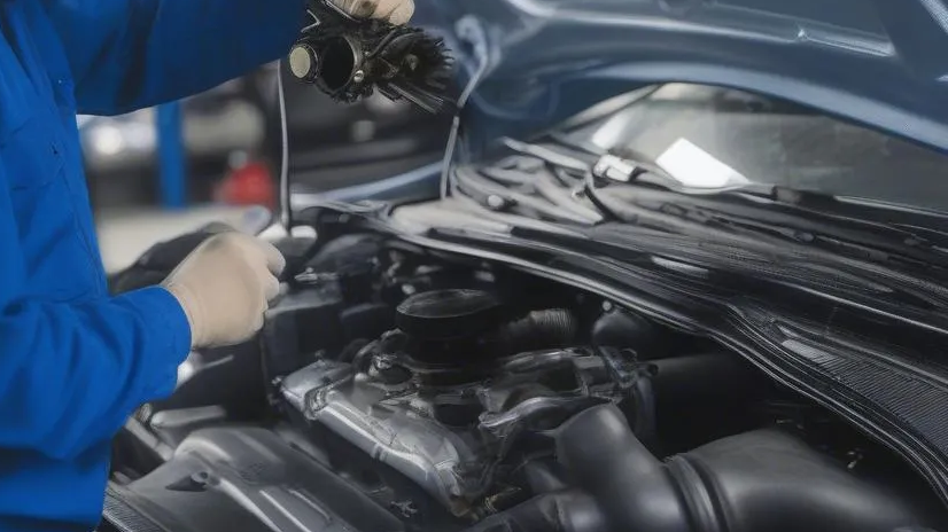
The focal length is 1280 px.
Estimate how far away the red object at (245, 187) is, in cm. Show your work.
Edge pixels: (214, 193), (276, 193)
Actual size ≈ 27.4 cm
Size in the image = 276 - 214 = 62 px
Distance from the camera = focal length · actual size / size in the image = 1280 · 27.4 / 62 = 565.7 cm
